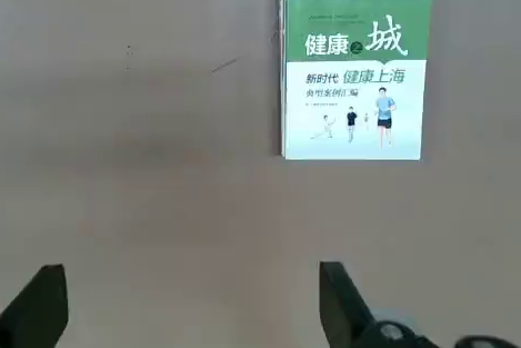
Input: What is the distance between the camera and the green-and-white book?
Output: About 0.528 m
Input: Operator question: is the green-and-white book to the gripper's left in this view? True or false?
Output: False
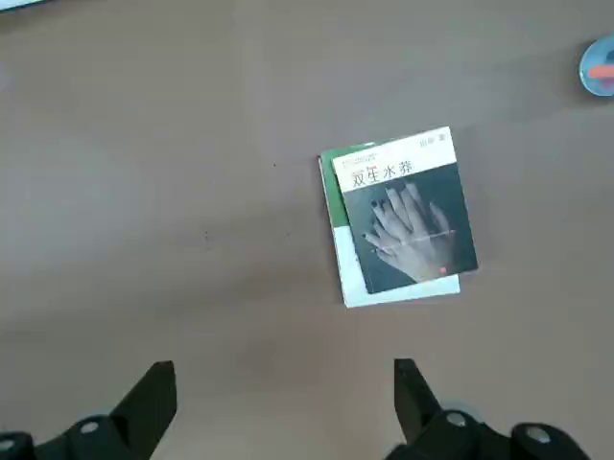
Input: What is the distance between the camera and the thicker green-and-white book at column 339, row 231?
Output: About 0.556 m
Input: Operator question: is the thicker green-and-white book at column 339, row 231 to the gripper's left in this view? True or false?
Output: False
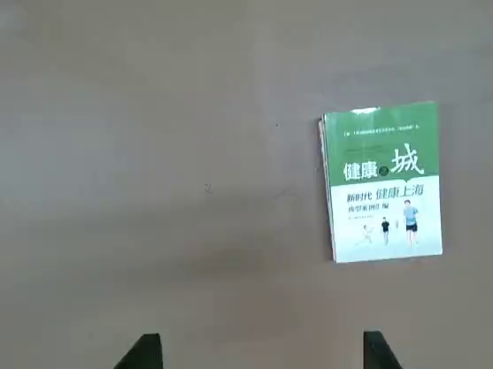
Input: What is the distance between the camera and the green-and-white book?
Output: About 0.537 m
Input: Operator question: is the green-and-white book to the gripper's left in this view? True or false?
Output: False
